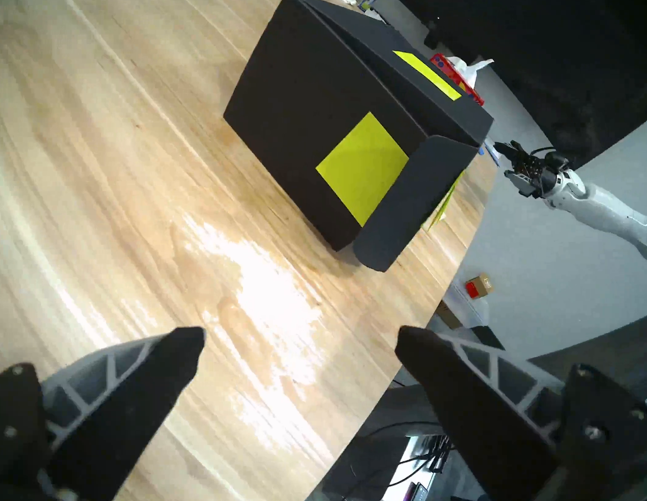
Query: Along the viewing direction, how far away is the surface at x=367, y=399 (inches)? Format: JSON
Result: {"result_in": 10.8}
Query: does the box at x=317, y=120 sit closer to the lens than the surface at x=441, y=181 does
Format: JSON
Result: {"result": false}
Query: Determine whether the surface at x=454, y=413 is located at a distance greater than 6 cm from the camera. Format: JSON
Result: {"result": true}
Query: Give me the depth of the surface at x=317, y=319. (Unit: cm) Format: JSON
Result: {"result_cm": 28.2}
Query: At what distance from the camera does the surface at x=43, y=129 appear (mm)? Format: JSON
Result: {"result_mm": 197}
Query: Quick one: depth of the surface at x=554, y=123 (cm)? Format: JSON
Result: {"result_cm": 109.9}
